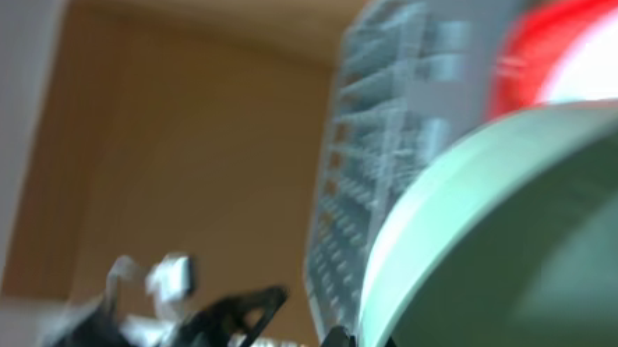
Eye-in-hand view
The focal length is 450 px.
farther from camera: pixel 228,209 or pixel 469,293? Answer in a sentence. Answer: Of pixel 228,209 and pixel 469,293, the one farther from the camera is pixel 228,209.
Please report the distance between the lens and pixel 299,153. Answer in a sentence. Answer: Pixel 299,153 has a depth from the camera of 1.092 m.
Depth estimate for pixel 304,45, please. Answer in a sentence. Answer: Pixel 304,45 lies at roughly 1.098 m from the camera.
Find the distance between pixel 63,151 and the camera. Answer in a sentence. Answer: Pixel 63,151 is at a depth of 1.063 m.
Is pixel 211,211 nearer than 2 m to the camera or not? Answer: Yes.
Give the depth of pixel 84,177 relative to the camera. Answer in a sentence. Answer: Seen from the camera, pixel 84,177 lies at a depth of 1.065 m.
